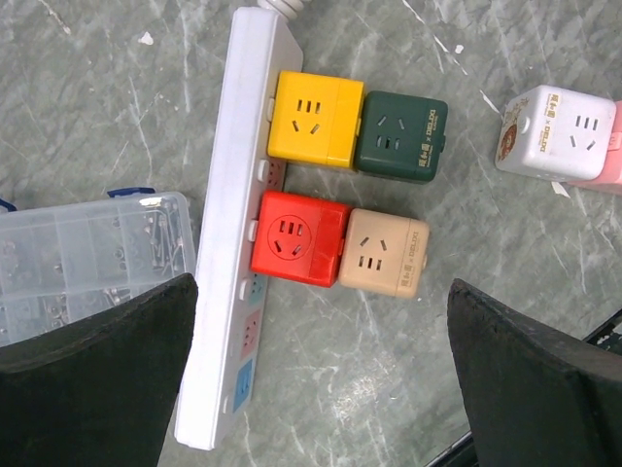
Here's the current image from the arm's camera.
For someone standing behind the camera and facing the same way, is the white plug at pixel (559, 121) to their left or right of the dark green cube at pixel (401, 140)?
=> right
Would a block dropped immediately to the image-right of the dark green cube at pixel (401, 140) crowd the space between the dark green cube at pixel (401, 140) and the white plug?
=> yes
